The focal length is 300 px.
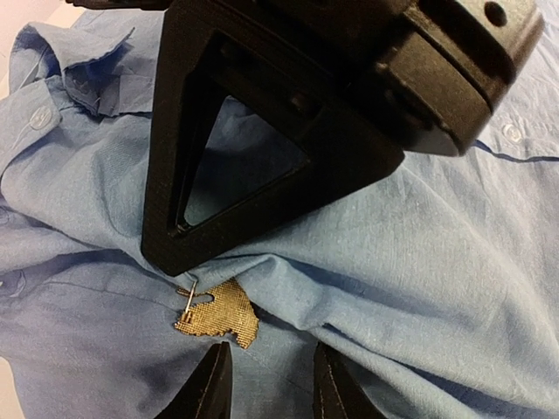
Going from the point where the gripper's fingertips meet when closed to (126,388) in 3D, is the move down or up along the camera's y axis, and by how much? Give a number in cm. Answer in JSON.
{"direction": "down", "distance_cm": 2.0}

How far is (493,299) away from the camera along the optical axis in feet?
0.27

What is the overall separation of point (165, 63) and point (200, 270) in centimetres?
6.4

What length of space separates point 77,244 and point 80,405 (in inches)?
2.82

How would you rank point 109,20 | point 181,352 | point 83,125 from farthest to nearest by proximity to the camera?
point 109,20 > point 83,125 > point 181,352

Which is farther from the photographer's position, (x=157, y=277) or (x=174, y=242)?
(x=157, y=277)

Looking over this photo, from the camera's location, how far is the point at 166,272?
3.59 inches

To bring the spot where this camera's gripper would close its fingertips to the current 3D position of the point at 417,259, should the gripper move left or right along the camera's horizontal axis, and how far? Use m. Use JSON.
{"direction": "right", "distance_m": 0.046}

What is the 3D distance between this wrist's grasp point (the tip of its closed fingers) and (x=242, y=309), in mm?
20

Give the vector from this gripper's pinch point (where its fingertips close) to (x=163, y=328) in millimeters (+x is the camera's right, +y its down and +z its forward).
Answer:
(-40, -6, 7)

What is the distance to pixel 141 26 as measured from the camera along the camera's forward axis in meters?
0.16

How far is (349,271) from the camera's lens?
0.08 metres

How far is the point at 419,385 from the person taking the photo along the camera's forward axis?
0.07m

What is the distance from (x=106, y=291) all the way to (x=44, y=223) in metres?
0.04

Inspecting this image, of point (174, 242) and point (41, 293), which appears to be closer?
point (174, 242)

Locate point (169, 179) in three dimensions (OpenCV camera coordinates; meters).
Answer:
(-0.028, -0.007, 0.078)

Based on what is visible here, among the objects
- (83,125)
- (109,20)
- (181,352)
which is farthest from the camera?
(109,20)

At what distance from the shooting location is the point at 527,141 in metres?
0.11

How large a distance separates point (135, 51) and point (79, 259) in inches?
4.89

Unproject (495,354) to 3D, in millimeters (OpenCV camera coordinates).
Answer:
(83, 55, 78)

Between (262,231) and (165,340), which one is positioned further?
(165,340)

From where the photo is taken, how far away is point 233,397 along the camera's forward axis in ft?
0.29

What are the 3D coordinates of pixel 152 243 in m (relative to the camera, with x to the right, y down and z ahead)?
(-0.037, 0.012, 0.088)

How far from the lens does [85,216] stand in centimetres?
9.3

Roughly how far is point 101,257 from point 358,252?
0.329ft

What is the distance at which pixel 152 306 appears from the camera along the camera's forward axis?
10.4cm

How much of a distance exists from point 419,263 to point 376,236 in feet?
0.06
